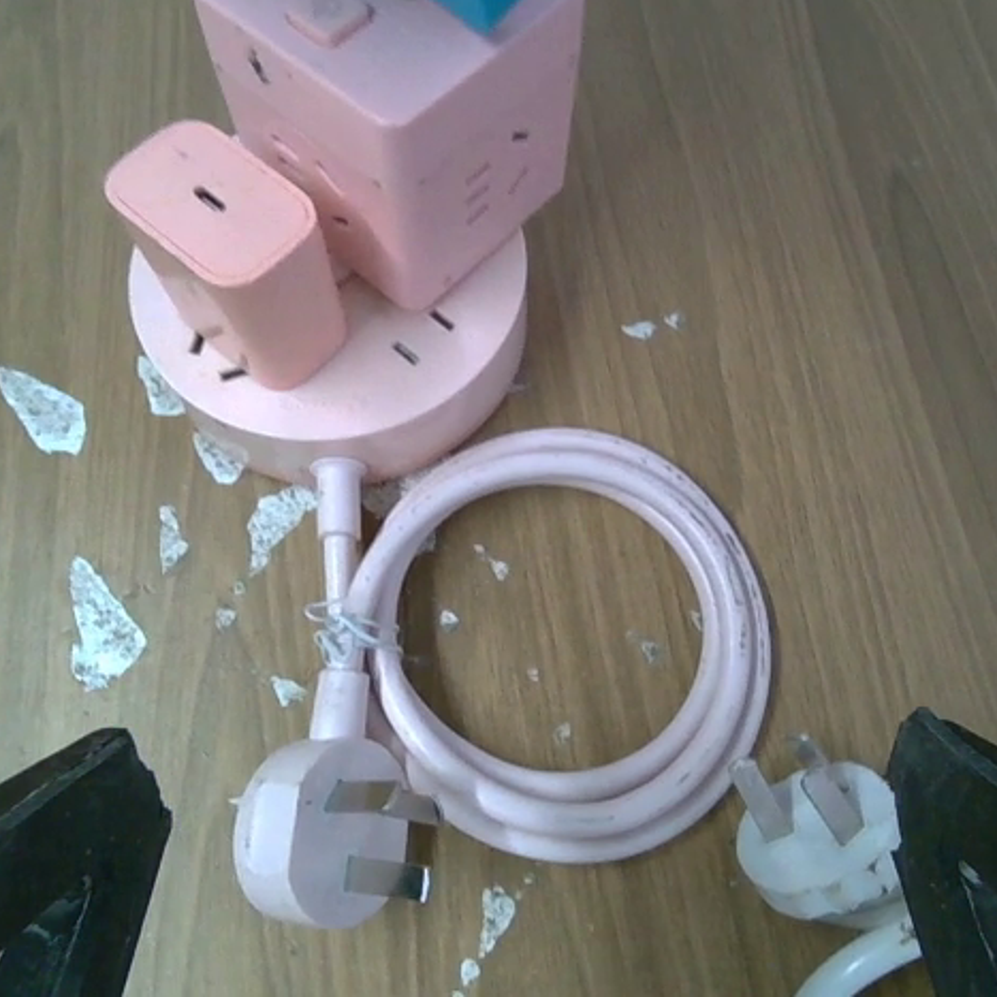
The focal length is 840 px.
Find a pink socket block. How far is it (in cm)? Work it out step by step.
Pixel: (231, 240)
Edge pixels: (168, 126), (308, 377)
Apparent span = √((308 − 168)² + (377 − 126)²) = 287 px
True span ≈ 5.9 cm
Depth = focal length × true span ÷ apparent span = 840 × 5.9 ÷ 287 = 17.3 cm
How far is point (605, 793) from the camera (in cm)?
18.8
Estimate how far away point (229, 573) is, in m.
0.212
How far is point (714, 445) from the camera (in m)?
0.226
